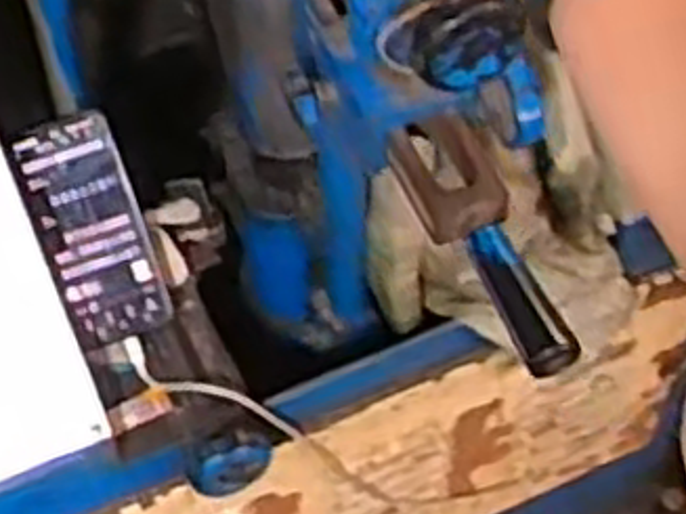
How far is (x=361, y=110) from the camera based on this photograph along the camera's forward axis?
68.8cm

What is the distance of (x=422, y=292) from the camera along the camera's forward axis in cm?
101.1

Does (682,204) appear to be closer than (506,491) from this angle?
Yes

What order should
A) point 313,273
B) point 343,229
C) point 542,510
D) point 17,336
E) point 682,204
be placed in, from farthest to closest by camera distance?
point 542,510, point 313,273, point 343,229, point 17,336, point 682,204

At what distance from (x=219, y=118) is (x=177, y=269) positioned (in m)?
0.172

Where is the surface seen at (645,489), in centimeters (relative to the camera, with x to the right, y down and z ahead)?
(32.3, 24.9, 146.4)

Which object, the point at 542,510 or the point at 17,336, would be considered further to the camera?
the point at 542,510

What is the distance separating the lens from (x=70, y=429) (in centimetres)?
88.0

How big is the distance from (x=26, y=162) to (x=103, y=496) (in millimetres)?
236

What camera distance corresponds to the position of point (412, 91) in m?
0.673

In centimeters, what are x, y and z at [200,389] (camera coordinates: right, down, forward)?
(-9.8, 9.0, 92.6)

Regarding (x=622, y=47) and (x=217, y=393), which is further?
(x=217, y=393)

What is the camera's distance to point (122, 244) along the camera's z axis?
3.097ft

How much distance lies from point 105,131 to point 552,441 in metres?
0.517

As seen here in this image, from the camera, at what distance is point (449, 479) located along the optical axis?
3.817 feet

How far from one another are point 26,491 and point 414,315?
1.017ft

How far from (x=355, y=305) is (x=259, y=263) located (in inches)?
4.19

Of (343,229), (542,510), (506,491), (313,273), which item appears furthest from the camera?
(542,510)

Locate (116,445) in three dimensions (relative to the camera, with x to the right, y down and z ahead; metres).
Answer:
(-0.151, 0.126, 0.899)

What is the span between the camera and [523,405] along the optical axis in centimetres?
111.8

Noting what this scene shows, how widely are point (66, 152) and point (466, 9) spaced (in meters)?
0.394

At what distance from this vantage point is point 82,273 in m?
0.948

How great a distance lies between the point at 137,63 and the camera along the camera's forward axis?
1.111m
